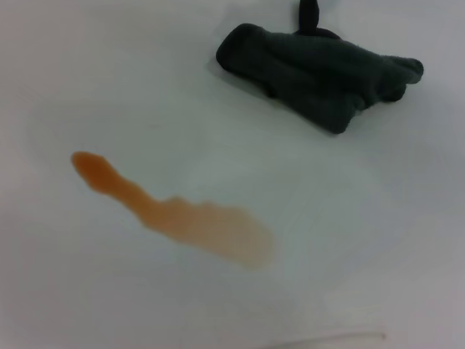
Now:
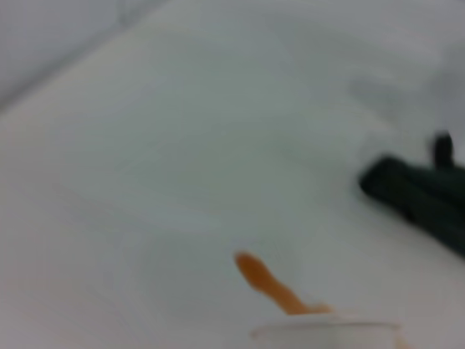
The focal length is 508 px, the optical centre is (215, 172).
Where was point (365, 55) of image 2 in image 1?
out of view
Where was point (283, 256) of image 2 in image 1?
[131, 151]
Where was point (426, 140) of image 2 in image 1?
[292, 7]
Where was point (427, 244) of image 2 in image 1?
[289, 122]
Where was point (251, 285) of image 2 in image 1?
[93, 189]
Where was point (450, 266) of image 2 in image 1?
[311, 143]
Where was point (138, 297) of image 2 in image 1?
out of view
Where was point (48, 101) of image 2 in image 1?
out of view
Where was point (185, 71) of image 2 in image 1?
out of view
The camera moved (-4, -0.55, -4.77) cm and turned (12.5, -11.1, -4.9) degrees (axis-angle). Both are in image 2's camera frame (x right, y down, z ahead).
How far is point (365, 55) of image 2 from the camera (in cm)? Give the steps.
Match in image 1: out of view, so can't triangulate
Estimated depth: about 60.2 cm
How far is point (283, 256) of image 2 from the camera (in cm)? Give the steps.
Match in image 1: (131, 151)
Lens distortion: small
With the camera's turn undone = (131, 151) rotated by (-12.5, 11.1, 4.9) degrees = (227, 260)
Disparity in x = 227 - 283 = -56 px
Pixels from centre = 227 - 215 = 12 px
Depth = (focal length * move right - pixels from centre * move ahead) / disparity = (508 * (-4) - 12 * (-4.77)) / (-56) = (-2032 - (-57.24)) / (-56) = -1974.76 / (-56) = 35.3 cm
